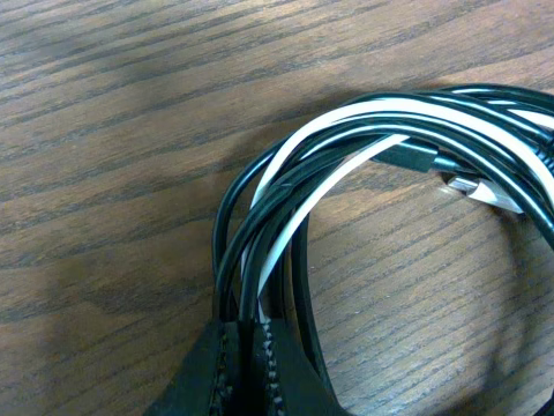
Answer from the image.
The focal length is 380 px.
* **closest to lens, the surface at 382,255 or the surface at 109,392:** The surface at 109,392
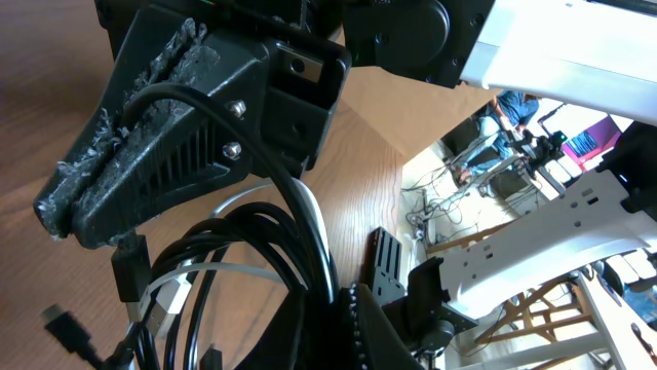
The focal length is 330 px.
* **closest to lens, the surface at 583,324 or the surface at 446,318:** The surface at 446,318
